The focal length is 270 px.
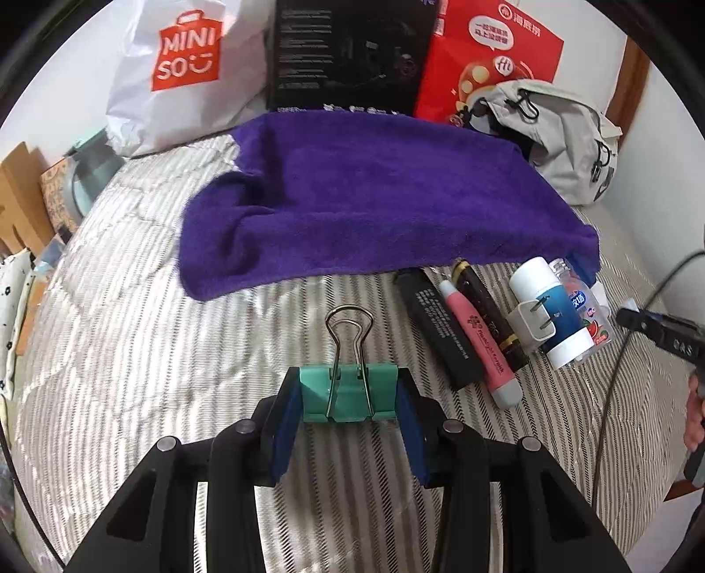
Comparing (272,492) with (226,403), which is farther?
(226,403)

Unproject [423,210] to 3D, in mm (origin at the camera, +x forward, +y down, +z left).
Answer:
(211, -80, -63)

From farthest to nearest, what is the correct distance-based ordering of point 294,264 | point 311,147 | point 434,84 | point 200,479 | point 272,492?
point 434,84 → point 311,147 → point 294,264 → point 272,492 → point 200,479

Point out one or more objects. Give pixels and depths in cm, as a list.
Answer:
- teal binder clip (349, 392): 10.7 cm
- black tube (438, 328): 14.5 cm
- dark gold-banded tube (488, 315): 14.6 cm
- striped bedcover (132, 353): 12.5 cm
- purple towel (379, 198): 21.2 cm
- pink tube (480, 348): 13.9 cm

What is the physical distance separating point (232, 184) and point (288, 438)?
0.482 feet

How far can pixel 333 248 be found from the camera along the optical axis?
0.155m

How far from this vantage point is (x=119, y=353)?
12.3 centimetres

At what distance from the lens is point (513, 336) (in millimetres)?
133

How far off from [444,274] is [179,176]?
0.923ft

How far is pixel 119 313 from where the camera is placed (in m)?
0.137

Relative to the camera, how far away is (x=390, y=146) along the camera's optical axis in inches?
10.79

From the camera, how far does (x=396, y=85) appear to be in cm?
28.5

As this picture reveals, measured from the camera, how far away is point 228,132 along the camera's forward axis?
28.6cm

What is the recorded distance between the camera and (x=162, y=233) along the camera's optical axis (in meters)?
0.180

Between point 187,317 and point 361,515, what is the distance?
0.472 ft

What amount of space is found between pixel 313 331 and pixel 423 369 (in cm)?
6.4

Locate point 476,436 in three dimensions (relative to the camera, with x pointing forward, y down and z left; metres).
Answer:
(0.066, 0.038, -0.037)

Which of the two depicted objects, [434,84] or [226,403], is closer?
[226,403]
